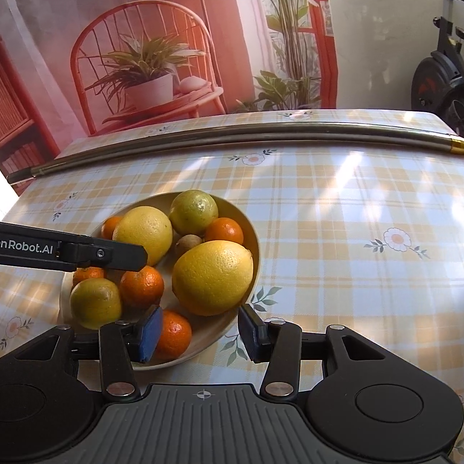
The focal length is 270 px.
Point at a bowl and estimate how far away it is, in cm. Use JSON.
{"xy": [209, 329], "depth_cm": 20.0}
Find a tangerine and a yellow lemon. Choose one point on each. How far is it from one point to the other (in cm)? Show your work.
Tangerine: at (223, 228), depth ≈ 23.2 cm
Yellow lemon: at (211, 279), depth ≈ 18.2 cm
Gap across the image ≈ 4.0 cm
Depth gap = 23.2 - 18.2 = 5.0 cm
Straight-line distance = sqrt(gap across the image^2 + depth gap^2) = sqrt(4.0^2 + 5.0^2) = 6.4 cm
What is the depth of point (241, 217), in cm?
24.7
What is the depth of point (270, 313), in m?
0.21
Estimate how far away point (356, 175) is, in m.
0.28
